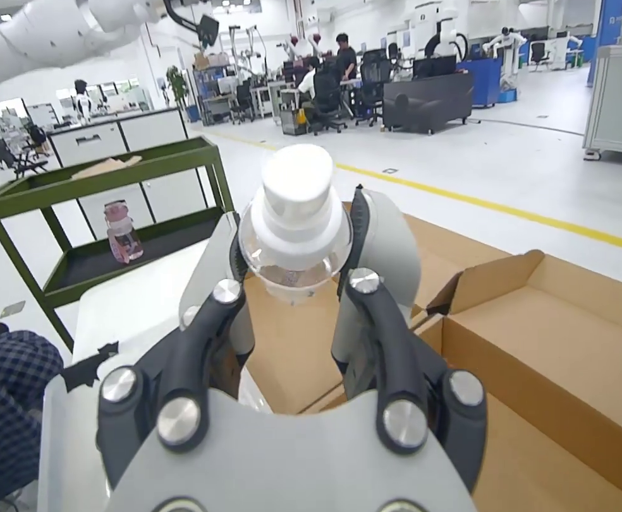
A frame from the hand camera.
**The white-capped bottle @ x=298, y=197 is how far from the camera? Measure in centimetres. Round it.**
About 8 centimetres.

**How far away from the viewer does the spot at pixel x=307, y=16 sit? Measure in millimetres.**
About 5409 millimetres.

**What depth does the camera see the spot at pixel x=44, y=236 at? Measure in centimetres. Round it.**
About 249 centimetres.

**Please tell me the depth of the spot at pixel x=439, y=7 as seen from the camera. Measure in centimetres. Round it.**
About 268 centimetres.

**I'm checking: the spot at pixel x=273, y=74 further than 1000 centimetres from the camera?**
No.

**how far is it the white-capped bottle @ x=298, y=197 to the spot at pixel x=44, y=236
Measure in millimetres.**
About 3342 millimetres.

